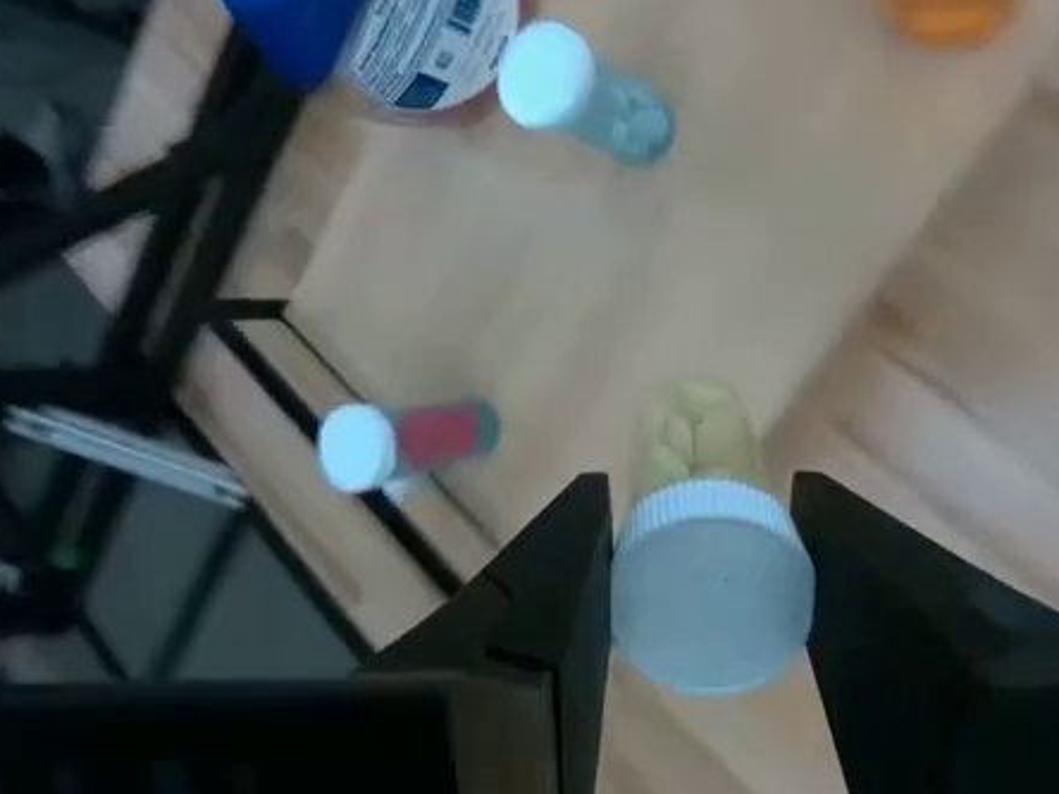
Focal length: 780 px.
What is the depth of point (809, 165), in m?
0.226
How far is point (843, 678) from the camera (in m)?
0.086
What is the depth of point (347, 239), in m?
0.311
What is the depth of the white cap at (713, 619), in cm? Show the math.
True size ≈ 2.5 cm
Opposite edges: (713, 480), (713, 695)
Size in pixels = 695 - 480 = 215 px
Depth = focal length * true size / size in pixels = 780 * 2.5 / 215 = 9.1 cm
